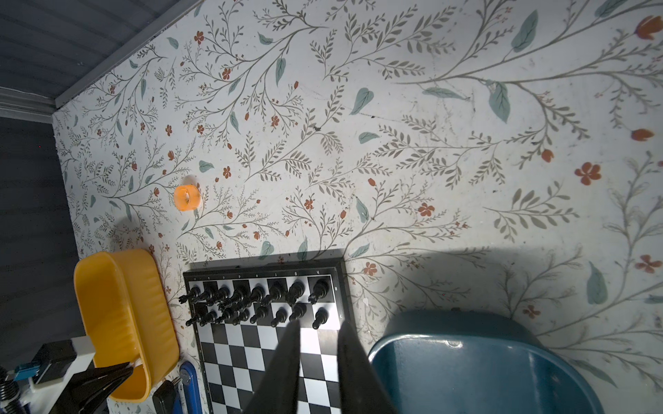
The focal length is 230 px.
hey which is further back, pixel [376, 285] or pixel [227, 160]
pixel [227, 160]
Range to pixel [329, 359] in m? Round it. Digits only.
0.29
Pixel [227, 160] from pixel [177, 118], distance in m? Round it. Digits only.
0.12
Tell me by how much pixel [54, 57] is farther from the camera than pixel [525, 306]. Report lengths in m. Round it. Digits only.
0.23
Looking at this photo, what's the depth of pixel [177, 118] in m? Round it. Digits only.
0.38
